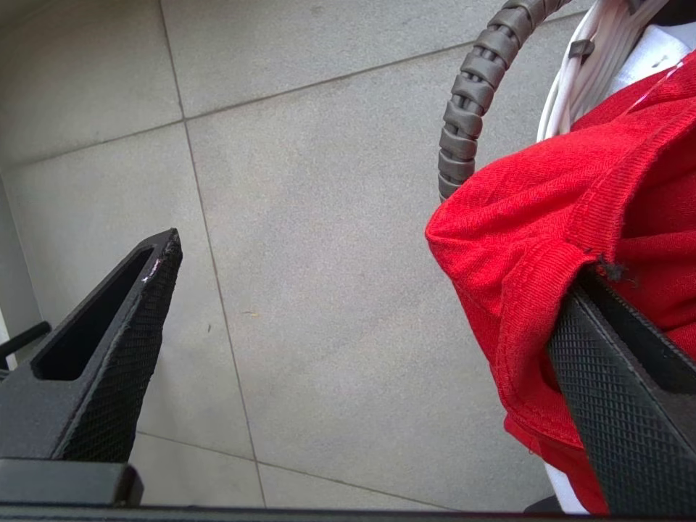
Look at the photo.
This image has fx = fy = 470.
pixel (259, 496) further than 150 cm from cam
Nope
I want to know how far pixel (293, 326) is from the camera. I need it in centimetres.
71.7 cm
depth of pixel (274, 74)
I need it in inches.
24.5 in
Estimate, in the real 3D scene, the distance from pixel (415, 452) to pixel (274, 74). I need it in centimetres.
55.4 cm
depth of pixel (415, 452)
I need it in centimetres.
68.0 cm
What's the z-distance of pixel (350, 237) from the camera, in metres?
0.637 m
